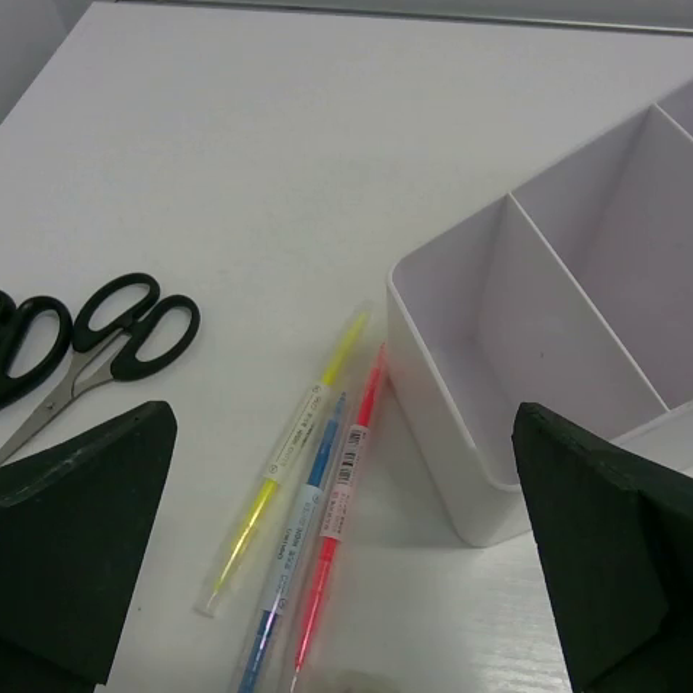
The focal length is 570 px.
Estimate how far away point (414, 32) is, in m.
0.443
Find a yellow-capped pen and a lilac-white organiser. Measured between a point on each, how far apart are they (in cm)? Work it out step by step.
Yellow-capped pen: pixel (295, 438), depth ≈ 24.1 cm
Lilac-white organiser: pixel (638, 292), depth ≈ 22.0 cm
Offset in the image plane ≈ 14.8 cm
Depth offset = 24.1 − 22.0 = 2.1 cm
Distance = √(offset in the image plane² + depth offset²) = √(14.8² + 2.1²) = 14.9 cm
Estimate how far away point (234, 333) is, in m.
0.276
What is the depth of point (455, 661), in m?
0.196
